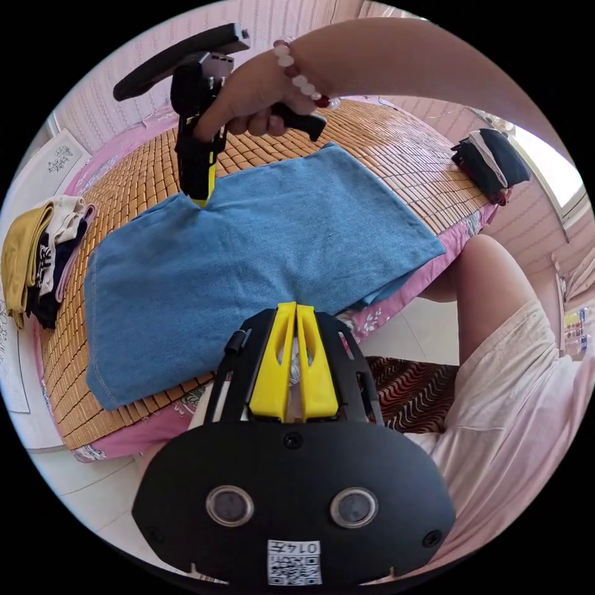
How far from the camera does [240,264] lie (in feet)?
0.624

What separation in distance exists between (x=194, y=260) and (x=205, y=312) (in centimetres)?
6.6

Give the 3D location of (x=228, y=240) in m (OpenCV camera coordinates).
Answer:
(-0.087, -0.076, 0.195)

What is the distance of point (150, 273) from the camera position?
0.165 metres

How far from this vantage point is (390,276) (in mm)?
199

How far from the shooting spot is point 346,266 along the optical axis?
0.202 m

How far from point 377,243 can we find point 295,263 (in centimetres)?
11.6

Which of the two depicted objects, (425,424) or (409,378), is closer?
(425,424)

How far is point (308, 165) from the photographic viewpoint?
0.252m

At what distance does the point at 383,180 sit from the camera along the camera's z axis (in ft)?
0.886

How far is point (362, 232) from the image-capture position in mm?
219

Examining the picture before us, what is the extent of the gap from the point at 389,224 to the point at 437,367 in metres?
0.304

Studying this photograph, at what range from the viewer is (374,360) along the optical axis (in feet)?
1.777

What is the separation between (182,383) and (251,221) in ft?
0.709

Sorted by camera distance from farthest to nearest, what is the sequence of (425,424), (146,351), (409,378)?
1. (409,378)
2. (425,424)
3. (146,351)

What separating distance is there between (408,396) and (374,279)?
0.260 m

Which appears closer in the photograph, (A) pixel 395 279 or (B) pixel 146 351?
(B) pixel 146 351

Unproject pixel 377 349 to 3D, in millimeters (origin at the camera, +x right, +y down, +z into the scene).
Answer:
(344, 207, 720)

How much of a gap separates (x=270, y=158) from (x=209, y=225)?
7.86 inches

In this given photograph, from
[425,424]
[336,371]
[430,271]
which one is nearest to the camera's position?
[336,371]

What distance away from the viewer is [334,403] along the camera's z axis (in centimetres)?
6.2

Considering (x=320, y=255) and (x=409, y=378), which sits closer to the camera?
(x=320, y=255)

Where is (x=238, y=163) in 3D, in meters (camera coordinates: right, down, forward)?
(-0.118, -0.267, 0.258)
